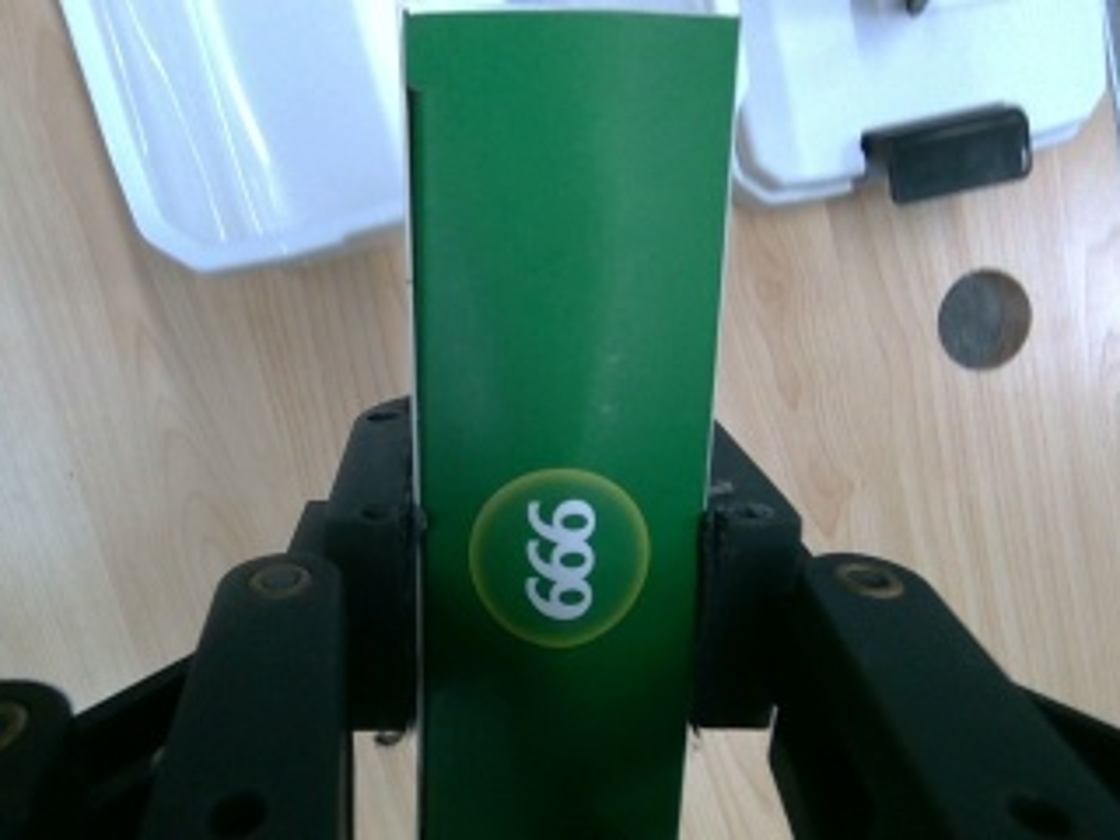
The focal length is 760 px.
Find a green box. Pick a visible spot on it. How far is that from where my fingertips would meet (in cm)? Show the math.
Where the fingertips would meet: at (527, 463), depth: about 11.2 cm
Green box: at (568, 103), depth: about 6.8 cm
Forward = object depth - fingertip depth = 6.8 - 11.2 = -4.4 cm
Right of the fingertips: about 0.0 cm
Down from the fingertips: about -3.5 cm
Straight-line distance = sqrt(forward^2 + right^2 + down^2) = sqrt((-4.4)^2 + 0.0^2 + (-3.5)^2) = 5.6 cm
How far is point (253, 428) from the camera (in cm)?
33.8
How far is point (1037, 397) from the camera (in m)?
0.38
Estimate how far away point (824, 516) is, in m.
0.37
